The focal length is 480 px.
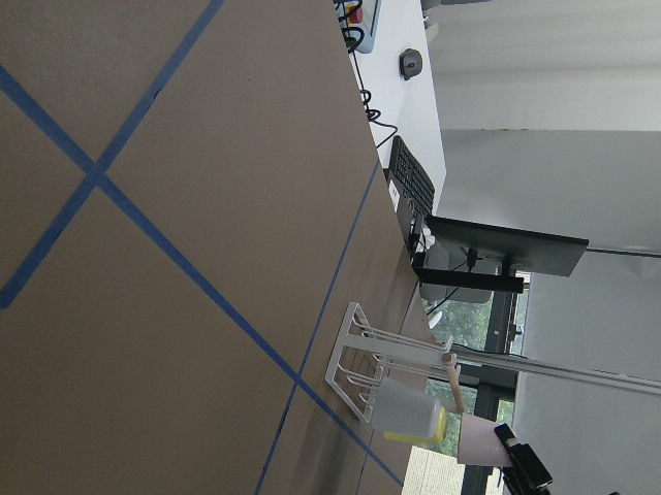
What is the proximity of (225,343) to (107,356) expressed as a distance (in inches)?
5.59

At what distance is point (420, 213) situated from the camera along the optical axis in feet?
4.25

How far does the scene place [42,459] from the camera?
0.995 feet

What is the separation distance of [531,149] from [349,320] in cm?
191.4

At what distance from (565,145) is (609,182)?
330mm

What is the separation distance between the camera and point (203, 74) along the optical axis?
402 millimetres

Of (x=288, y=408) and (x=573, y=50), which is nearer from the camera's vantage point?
(x=288, y=408)

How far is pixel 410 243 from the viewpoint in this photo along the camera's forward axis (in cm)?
127.7

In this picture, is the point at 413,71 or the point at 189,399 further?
the point at 413,71

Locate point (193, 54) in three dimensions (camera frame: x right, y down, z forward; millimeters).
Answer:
(-111, -159, 389)

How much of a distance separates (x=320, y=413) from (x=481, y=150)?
79.40 inches

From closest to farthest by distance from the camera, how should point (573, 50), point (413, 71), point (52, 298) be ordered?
1. point (52, 298)
2. point (413, 71)
3. point (573, 50)

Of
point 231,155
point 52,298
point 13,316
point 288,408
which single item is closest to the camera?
point 13,316

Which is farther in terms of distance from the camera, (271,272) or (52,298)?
(271,272)

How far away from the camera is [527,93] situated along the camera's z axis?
2.30 metres

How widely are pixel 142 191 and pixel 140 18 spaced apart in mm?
122

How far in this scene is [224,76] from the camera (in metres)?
0.43

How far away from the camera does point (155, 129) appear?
1.182 feet

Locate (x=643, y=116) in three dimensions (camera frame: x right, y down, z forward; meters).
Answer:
(1.351, -0.581, 2.063)

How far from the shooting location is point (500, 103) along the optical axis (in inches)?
91.63

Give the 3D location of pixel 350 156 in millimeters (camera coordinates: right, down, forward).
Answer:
(29, -138, 703)

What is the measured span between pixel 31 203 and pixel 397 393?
1.739 ft

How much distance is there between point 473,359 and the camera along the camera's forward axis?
52.82 inches
